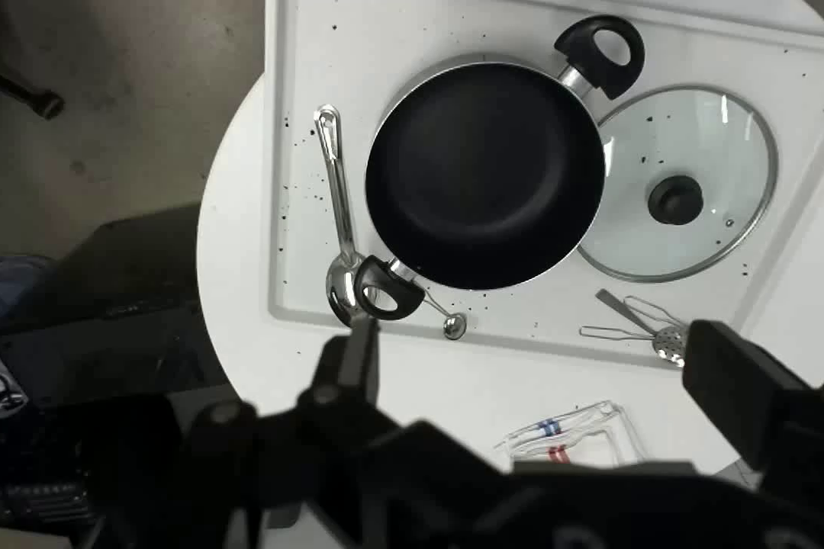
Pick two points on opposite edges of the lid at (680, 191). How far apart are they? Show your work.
Real span ≈ 24.9 cm
Edge pixels: (665, 281), (699, 87)
Span in pixels = √((699 - 665)² + (281 - 87)²) = 197 px
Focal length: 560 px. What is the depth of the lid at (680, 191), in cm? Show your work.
Depth = focal length · real span / span in pixels = 560 · 24.9 / 197 = 70.8 cm
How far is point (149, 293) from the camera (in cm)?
115.8
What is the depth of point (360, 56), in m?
0.63
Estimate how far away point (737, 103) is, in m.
0.63
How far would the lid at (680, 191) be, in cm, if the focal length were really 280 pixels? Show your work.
Depth = focal length · real span / span in pixels = 280 · 24.9 / 197 = 35.4 cm
